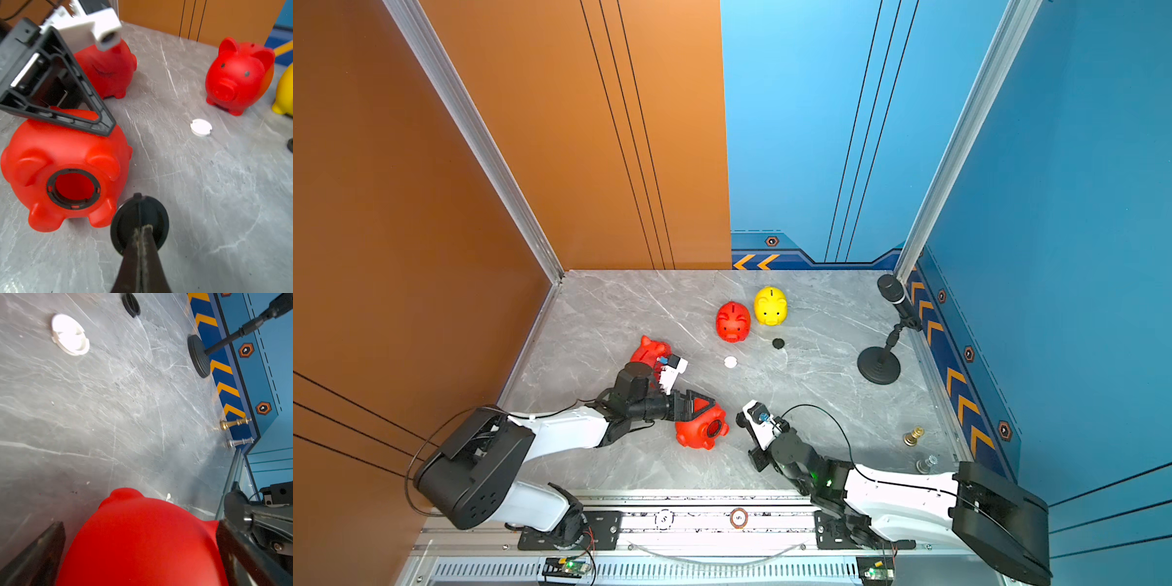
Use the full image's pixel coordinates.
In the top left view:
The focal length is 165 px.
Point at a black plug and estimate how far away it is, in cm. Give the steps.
Position in the image: (139, 218)
Edge pixels: (110, 227), (168, 218)
Apparent size = sqrt((168 - 110)^2 + (227 - 218)^2) = 59 px
Physical size ≈ 3.6 cm
Distance = focal length * physical size / apparent size = 165 * 3.6 / 59 = 10.1 cm
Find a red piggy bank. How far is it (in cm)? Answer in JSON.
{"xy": [64, 151], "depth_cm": 12.6}
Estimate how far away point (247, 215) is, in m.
0.194
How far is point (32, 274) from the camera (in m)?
0.157
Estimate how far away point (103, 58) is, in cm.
27.4
